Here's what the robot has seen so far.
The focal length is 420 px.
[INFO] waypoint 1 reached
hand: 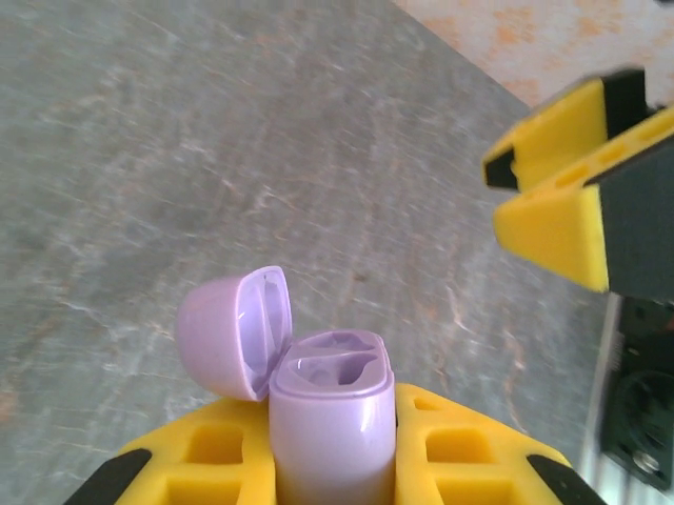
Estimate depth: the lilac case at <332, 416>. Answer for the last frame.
Roughly 5.6 cm

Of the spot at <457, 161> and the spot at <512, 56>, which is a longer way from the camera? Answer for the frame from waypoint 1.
The spot at <512, 56>

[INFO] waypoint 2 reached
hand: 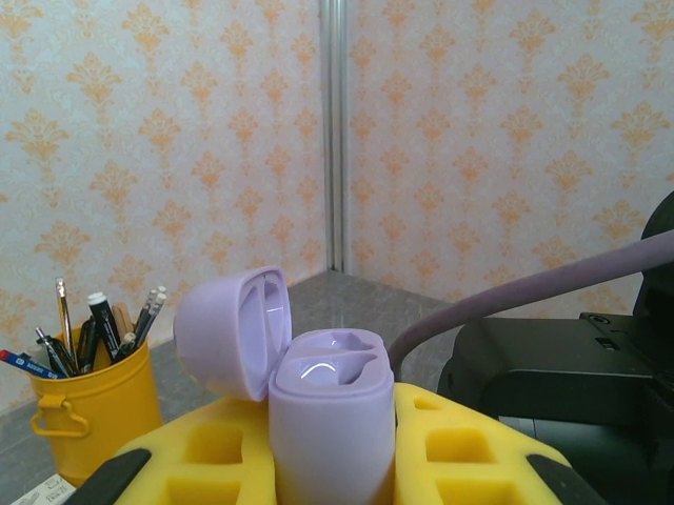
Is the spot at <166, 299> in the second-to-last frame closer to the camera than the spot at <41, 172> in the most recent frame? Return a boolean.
True

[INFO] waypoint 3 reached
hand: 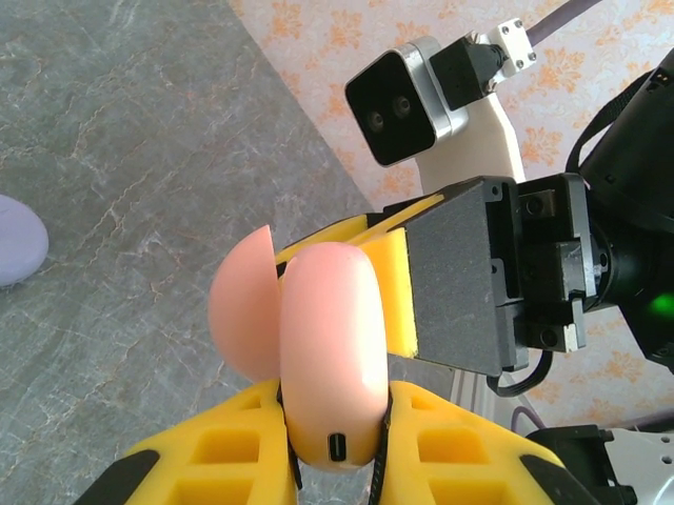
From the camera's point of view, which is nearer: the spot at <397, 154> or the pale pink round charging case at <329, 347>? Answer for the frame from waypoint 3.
The pale pink round charging case at <329, 347>

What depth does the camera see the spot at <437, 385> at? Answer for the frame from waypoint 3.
Roughly 49.6 cm

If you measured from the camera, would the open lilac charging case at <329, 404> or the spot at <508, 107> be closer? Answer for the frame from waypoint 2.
The open lilac charging case at <329, 404>

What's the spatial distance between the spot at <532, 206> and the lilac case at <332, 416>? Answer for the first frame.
Roughly 10.8 cm

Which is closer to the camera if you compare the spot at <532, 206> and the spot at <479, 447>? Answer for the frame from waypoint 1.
The spot at <479, 447>

